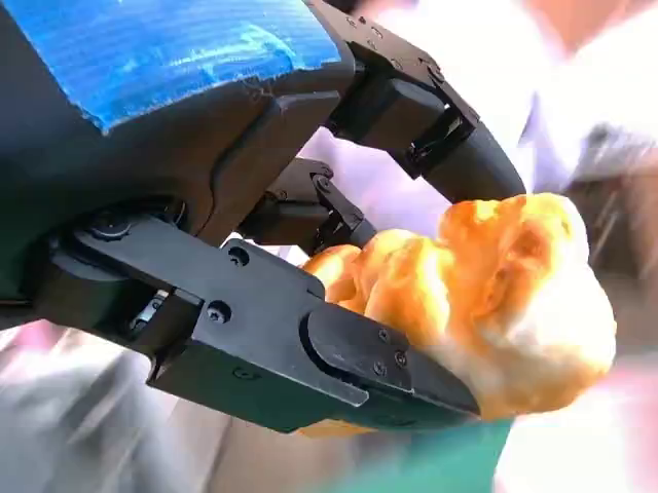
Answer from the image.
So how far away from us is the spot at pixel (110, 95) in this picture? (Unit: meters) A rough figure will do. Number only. 0.05
